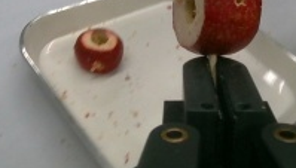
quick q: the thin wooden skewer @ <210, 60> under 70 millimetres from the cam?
no
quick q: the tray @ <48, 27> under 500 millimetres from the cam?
yes
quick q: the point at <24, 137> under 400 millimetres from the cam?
yes
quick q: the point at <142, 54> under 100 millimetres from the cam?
no
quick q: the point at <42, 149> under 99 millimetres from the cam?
no
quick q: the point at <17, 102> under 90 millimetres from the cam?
no
